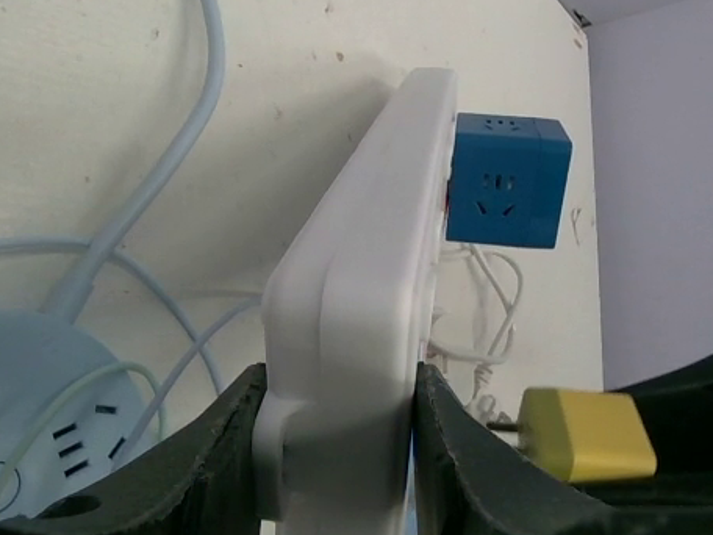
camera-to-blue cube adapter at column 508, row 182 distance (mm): 319
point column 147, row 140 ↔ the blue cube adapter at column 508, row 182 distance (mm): 179
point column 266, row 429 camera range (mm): 121
